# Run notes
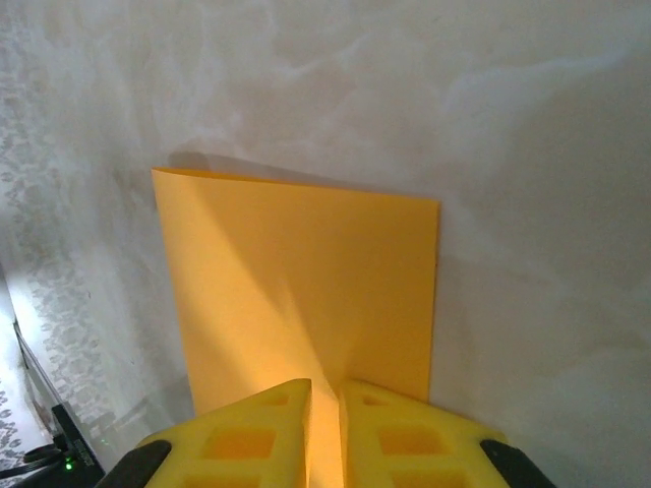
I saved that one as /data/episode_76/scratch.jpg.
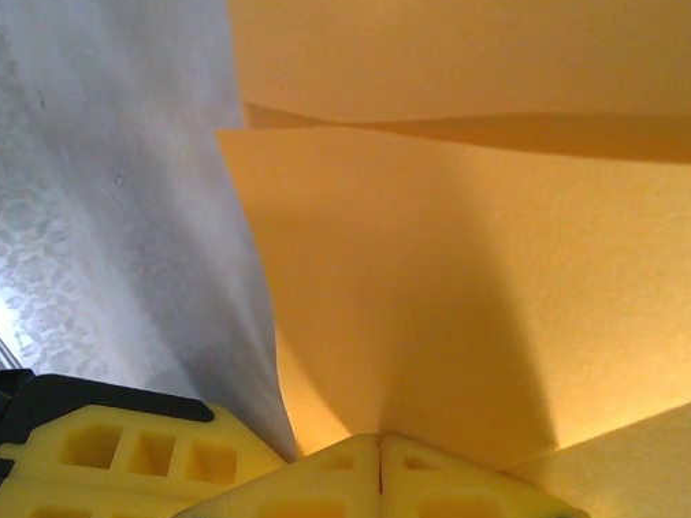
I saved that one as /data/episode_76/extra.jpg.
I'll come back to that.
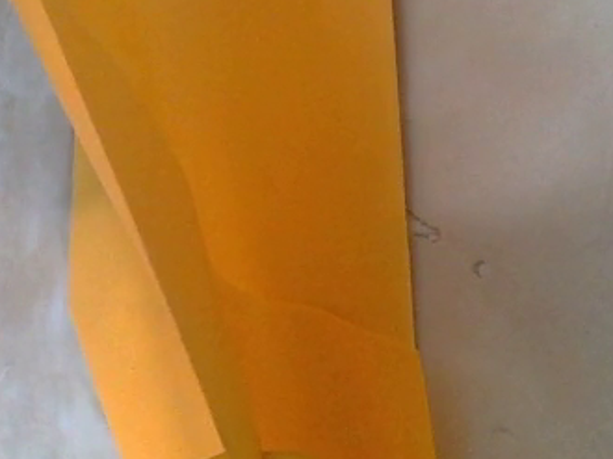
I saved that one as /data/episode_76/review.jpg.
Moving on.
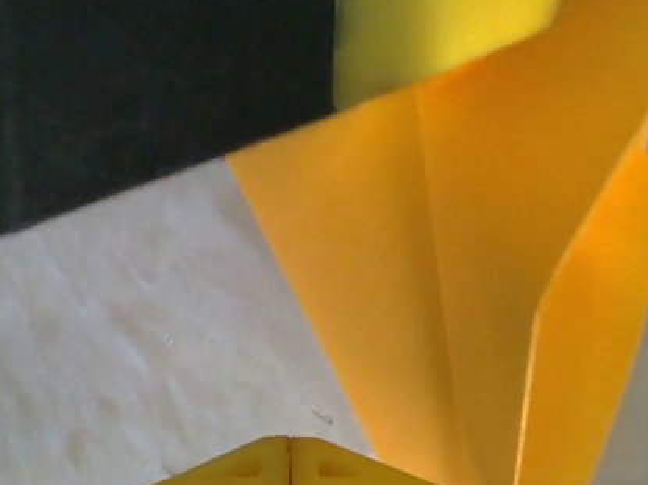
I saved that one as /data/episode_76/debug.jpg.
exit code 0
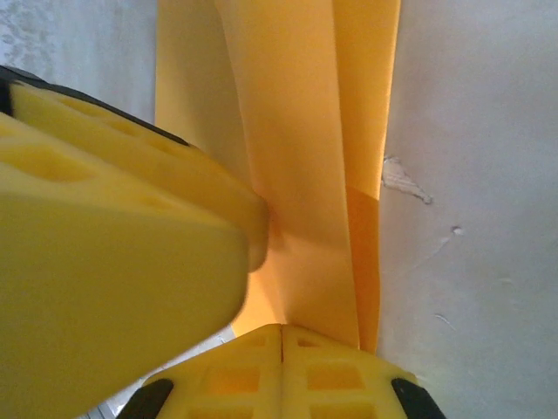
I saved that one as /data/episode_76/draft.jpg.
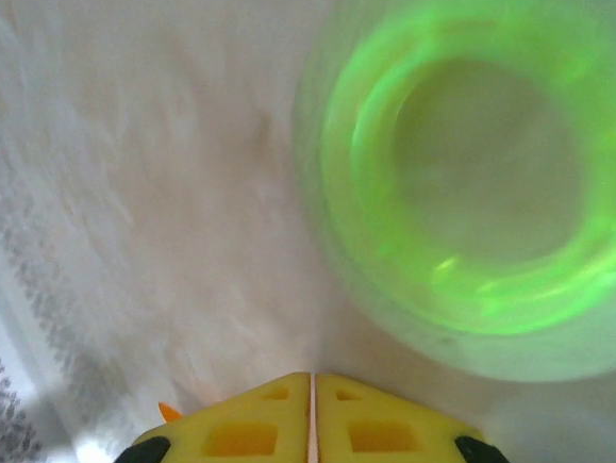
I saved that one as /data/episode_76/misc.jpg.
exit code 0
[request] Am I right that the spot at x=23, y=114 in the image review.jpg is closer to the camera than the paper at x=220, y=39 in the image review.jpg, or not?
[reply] No.
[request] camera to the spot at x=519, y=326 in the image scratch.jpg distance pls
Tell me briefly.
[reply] Roughly 0.061 m from the viewpoint.
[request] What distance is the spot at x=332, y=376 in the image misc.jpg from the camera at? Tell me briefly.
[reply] Roughly 0.085 m.
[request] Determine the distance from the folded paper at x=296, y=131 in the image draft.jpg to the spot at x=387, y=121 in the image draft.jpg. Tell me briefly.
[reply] That's roughly 0.020 m.
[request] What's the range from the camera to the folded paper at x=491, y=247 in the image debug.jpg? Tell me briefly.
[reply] Close to 0.105 m.
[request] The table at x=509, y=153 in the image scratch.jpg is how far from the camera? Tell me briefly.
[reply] Roughly 0.055 m.
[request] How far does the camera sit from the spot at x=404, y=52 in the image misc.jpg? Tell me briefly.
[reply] About 0.051 m.
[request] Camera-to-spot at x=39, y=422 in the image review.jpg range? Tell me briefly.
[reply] It's roughly 0.181 m from the lens.
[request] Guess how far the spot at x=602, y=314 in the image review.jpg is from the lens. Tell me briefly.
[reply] 0.071 m.
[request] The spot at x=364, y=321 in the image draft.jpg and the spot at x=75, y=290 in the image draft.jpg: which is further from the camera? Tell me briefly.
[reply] That's the spot at x=364, y=321 in the image draft.jpg.
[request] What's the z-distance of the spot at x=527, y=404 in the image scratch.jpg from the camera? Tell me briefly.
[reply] 0.063 m or so.
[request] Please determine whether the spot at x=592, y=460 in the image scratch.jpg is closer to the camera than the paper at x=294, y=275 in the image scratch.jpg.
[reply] Yes.
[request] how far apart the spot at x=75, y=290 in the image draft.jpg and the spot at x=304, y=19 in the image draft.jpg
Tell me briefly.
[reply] Estimated: 0.065 m.
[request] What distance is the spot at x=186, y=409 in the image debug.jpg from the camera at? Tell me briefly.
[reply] 0.161 m.
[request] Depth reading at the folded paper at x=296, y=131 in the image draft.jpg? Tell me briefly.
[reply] Estimated at 0.077 m.
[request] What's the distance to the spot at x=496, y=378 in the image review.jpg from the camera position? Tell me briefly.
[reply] Maybe 0.080 m.
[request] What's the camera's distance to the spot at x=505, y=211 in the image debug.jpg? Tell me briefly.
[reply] 0.103 m, roughly.
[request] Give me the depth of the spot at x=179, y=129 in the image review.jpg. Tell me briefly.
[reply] Somewhere near 0.112 m.
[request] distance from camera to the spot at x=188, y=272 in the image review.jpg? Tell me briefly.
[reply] 0.094 m, roughly.
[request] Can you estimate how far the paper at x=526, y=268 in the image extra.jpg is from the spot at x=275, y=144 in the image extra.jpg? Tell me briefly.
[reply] ~0.048 m
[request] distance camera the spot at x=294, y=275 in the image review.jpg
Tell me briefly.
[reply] Somewhere near 0.099 m.
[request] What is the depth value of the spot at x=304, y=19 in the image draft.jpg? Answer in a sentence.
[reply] The camera is 0.071 m from the spot at x=304, y=19 in the image draft.jpg.
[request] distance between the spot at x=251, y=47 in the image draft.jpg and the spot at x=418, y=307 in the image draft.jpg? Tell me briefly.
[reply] roughly 0.068 m
